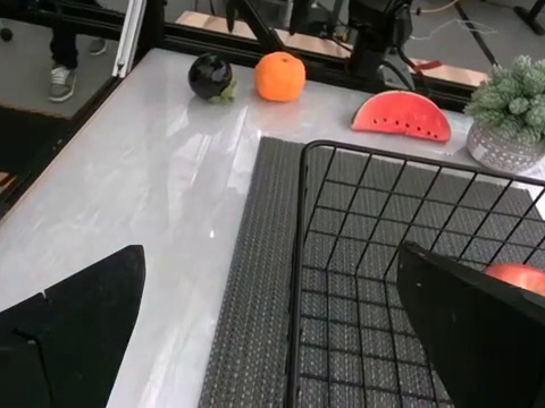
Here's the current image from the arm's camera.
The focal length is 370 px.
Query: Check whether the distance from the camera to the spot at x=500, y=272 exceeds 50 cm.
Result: No.
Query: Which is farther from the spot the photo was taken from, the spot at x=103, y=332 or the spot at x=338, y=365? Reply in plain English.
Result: The spot at x=338, y=365 is farther.
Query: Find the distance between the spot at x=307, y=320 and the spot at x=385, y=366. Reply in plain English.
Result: They're about 7.1 cm apart.
